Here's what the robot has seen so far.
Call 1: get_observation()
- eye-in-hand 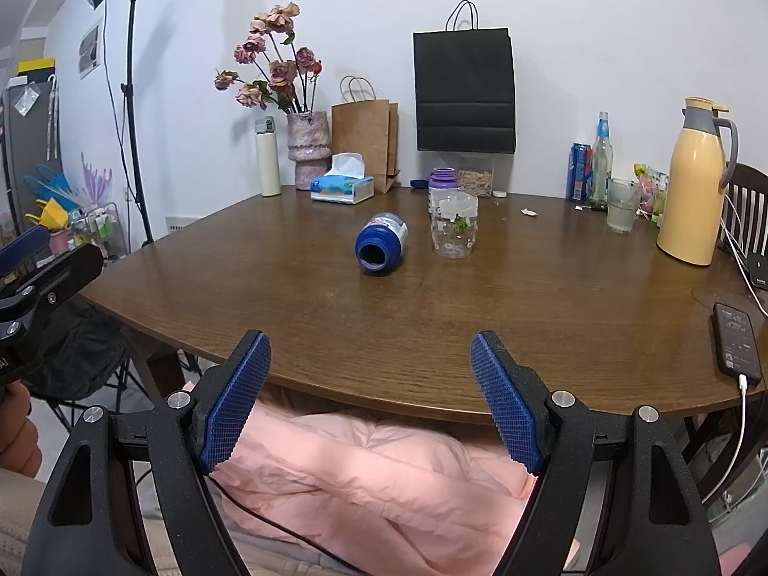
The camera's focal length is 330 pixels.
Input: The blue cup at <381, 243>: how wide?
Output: 6.5 centimetres
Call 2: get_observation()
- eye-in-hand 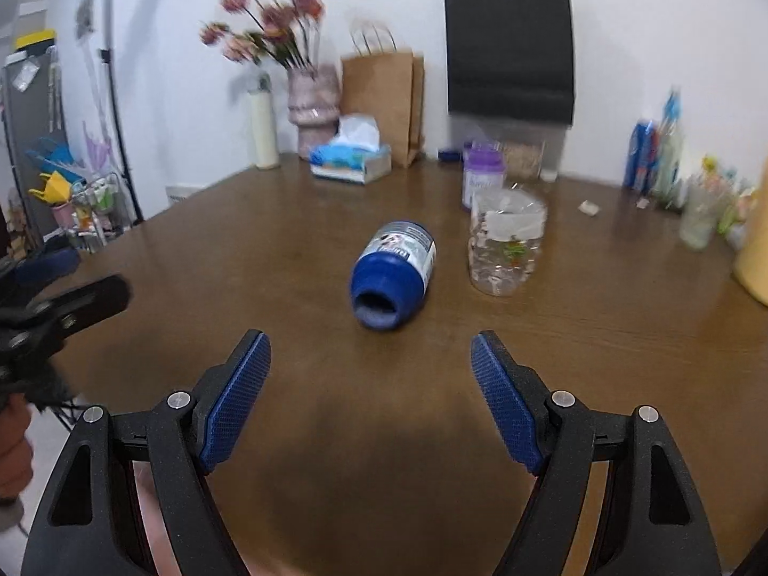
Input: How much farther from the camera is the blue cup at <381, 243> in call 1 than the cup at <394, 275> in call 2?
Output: 16.4 centimetres
